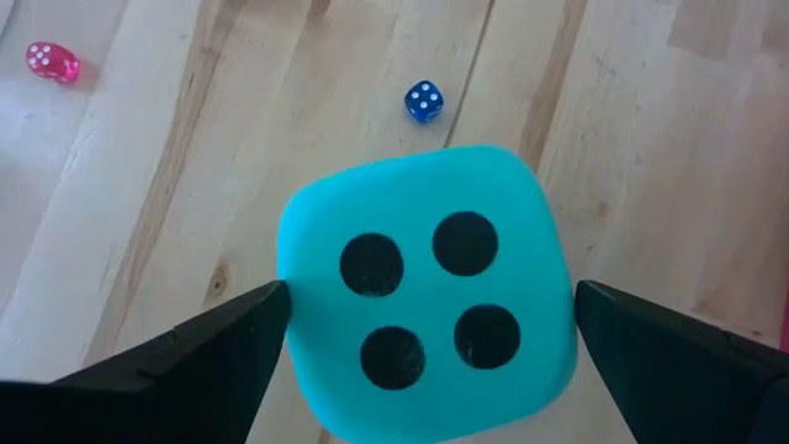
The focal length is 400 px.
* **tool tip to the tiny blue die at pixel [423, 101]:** 103 millimetres.
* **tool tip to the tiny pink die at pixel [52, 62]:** 210 millimetres.
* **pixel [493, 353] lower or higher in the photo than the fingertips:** Lower.
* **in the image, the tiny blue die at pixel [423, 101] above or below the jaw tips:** Above.
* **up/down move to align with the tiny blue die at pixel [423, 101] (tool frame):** Up 46 millimetres.
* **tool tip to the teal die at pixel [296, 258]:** 39 millimetres.
